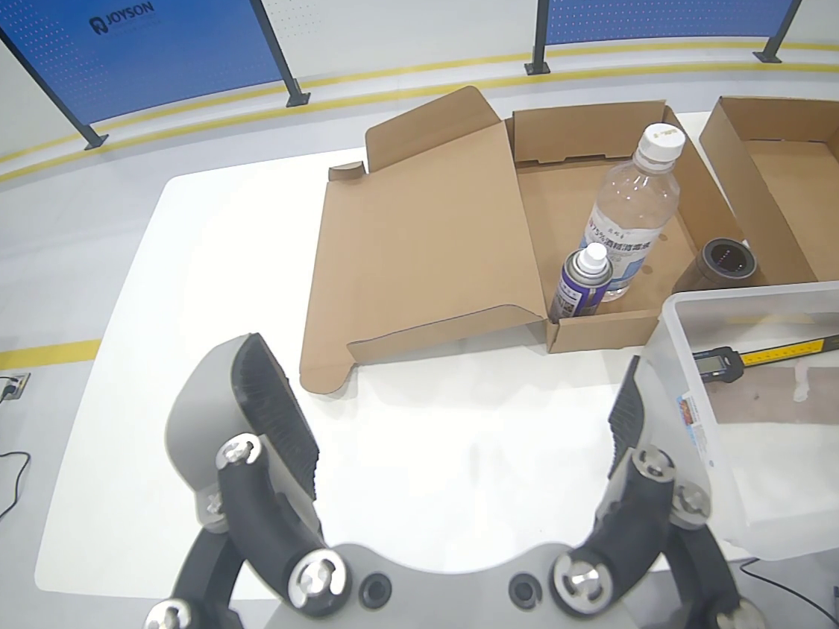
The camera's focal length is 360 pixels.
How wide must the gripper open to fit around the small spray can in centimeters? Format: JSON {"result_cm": 4.0}
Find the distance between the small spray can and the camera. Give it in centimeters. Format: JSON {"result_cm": 30.3}
